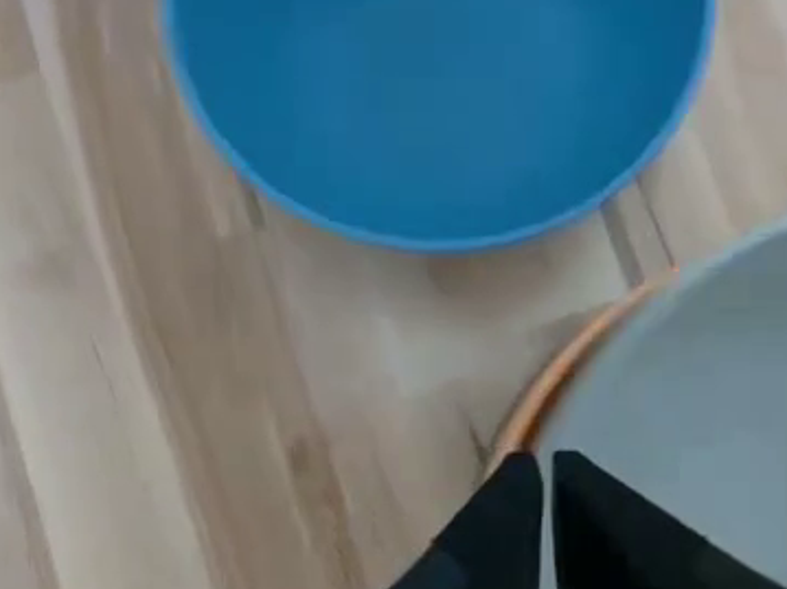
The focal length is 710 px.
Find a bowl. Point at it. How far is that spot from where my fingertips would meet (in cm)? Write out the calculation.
Where the fingertips would meet: pixel (540, 478), depth ~ 10.9 cm
Bowl: pixel (437, 97), depth ~ 24.9 cm
Ahead = object depth - fingertip depth = 24.9 - 10.9 = 14.0 cm
Right of the fingertips ~ -2.3 cm
Down from the fingertips ~ -11.0 cm
Distance = sqrt(ahead**2 + right**2 + down**2) = sqrt(14.0**2 + (-2.3)**2 + (-11.0)**2) = 18.0 cm
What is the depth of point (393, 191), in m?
0.24
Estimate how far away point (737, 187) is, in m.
0.26
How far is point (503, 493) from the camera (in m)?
0.09
